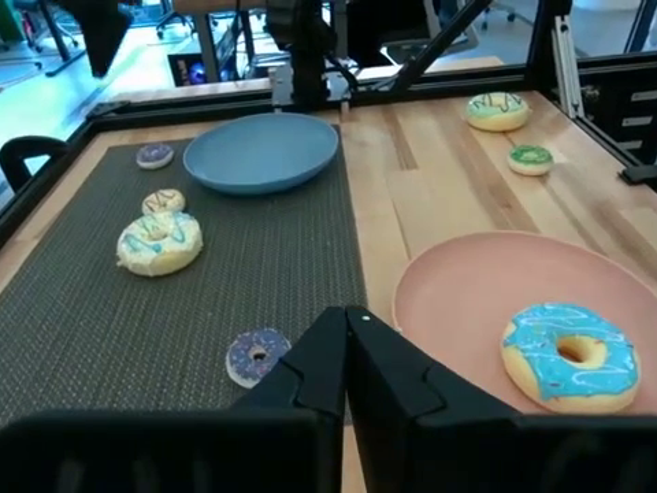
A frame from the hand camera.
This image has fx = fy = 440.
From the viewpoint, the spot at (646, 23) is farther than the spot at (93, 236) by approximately 2.491 m.
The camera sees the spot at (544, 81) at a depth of 0.733 m.
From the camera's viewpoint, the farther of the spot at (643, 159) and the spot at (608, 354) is the spot at (643, 159).
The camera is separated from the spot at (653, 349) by 0.311 m.
